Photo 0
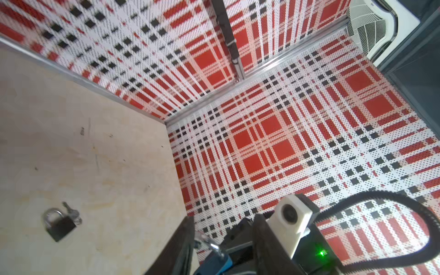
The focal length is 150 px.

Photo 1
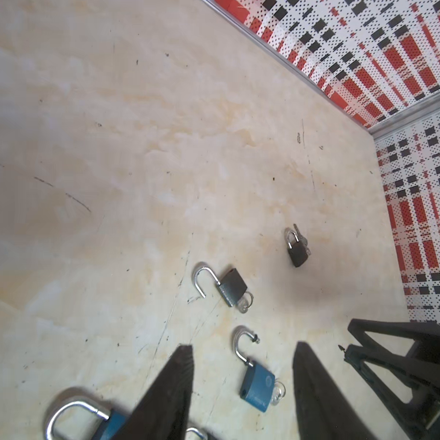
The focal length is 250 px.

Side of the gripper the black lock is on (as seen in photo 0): left
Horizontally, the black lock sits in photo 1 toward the right.
